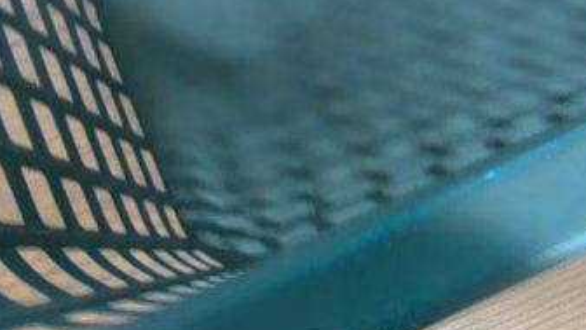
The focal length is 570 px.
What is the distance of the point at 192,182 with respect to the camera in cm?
34.5

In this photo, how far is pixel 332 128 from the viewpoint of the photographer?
1.126 feet

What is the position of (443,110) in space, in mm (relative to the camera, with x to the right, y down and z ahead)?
(90, -32, 339)

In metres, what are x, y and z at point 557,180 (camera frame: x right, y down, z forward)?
(0.041, 0.002, 0.087)

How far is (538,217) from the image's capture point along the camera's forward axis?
0.283 ft

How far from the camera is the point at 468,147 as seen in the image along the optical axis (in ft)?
1.092

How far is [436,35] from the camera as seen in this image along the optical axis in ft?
1.147

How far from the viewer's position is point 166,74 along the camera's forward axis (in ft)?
1.188

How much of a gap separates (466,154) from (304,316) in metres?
0.270

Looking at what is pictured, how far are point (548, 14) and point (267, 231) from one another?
212 millimetres

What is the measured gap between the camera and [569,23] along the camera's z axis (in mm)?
342

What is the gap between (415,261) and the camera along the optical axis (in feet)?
0.276

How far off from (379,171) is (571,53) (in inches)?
5.27

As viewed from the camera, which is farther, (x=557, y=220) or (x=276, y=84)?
(x=276, y=84)

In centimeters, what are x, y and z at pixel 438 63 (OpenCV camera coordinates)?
(8.8, -6.0, 34.6)

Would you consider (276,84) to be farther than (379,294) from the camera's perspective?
Yes

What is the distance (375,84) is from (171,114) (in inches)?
4.96

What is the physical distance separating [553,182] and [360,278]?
3.4cm

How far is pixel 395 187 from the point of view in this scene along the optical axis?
1.089ft

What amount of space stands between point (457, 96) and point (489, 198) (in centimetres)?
26.7
